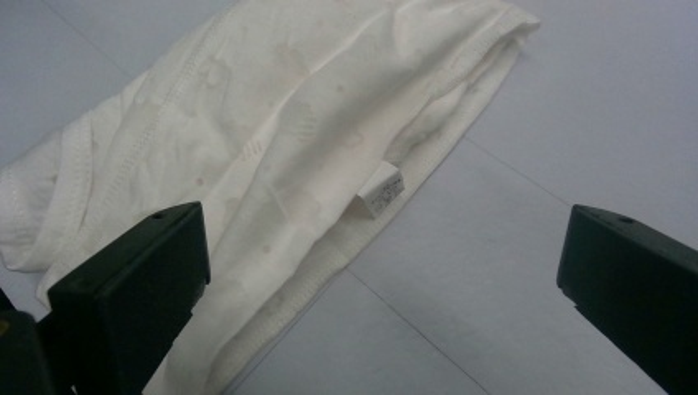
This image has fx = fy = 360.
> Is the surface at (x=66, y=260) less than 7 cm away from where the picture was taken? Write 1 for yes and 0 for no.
0
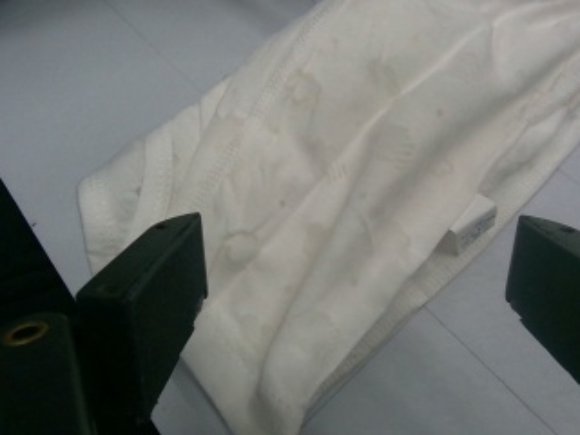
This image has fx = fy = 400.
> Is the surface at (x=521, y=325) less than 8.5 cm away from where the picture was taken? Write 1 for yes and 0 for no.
0
